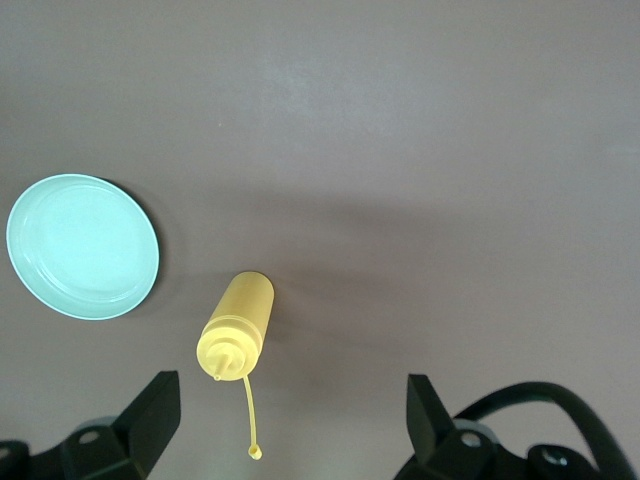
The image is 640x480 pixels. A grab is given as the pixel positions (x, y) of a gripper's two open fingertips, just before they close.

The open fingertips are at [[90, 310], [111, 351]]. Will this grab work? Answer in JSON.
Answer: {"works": false, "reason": "finger_hits_object"}

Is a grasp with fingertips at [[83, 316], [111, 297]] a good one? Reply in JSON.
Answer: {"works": false, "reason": "slips"}

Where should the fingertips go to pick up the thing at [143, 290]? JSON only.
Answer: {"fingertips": [[89, 285], [109, 327]]}

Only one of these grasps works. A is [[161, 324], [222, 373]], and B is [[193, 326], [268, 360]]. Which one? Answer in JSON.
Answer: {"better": "B", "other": "slips"}

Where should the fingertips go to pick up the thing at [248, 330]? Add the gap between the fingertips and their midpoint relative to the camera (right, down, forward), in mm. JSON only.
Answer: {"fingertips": [[193, 327], [268, 359]], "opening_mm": 84, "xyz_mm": [-94, 105, 400]}

